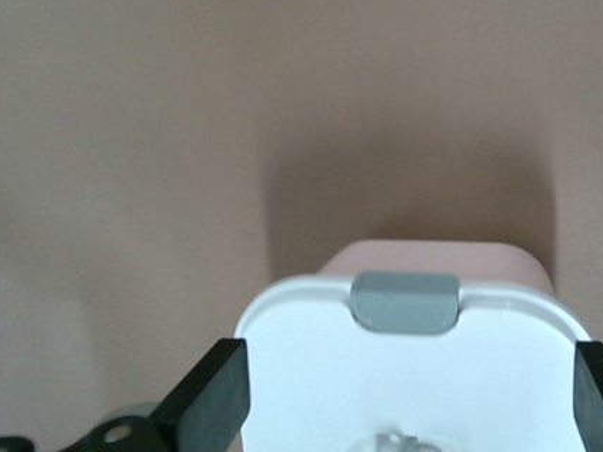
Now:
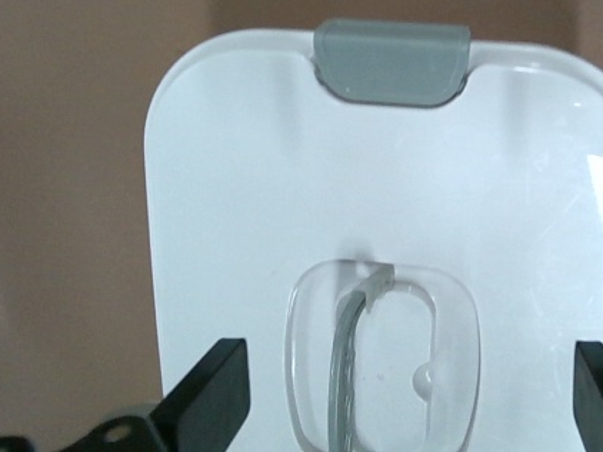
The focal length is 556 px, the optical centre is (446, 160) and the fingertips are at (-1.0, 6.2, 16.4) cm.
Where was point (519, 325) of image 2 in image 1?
out of view
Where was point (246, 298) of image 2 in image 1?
out of view
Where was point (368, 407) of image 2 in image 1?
out of view
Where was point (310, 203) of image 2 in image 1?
[353, 397]
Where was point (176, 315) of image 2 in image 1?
out of view
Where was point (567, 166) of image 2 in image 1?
[535, 370]
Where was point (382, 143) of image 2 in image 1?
[402, 358]
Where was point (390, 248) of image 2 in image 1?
[413, 425]
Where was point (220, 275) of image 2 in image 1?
[291, 449]
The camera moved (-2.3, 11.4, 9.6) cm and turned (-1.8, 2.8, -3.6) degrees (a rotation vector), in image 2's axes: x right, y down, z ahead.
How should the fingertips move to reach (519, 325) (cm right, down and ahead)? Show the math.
In image 1: out of view, so can't triangulate
Depth ≈ 26.1 cm
Right of the camera = (x - centre x) * depth / focal length = (519 - 446) * 26.1 / 556 = 3.4 cm
Down from the camera = (y - centre y) * depth / focal length = (325 - 160) * 26.1 / 556 = 7.7 cm
Offset = (right, down, depth) - fingertips = (3.4, 7.7, 26.1) - (-1.0, 6.2, 16.4) = (4.4, 1.5, 9.7) cm
Between the fingers? no
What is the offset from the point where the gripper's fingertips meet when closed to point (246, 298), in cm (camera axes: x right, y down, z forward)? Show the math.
In image 1: out of view, so can't triangulate
Depth ≈ 27.4 cm
Right of the camera = (x - centre x) * depth / focal length = (246 - 446) * 27.4 / 556 = -9.9 cm
Down from the camera = (y - centre y) * depth / focal length = (298 - 160) * 27.4 / 556 = 6.8 cm
Offset = (right, down, depth) - fingertips = (-9.9, 6.8, 27.4) - (-1.0, 6.2, 16.4) = (-8.9, 0.6, 11.0) cm
Between the fingers? no
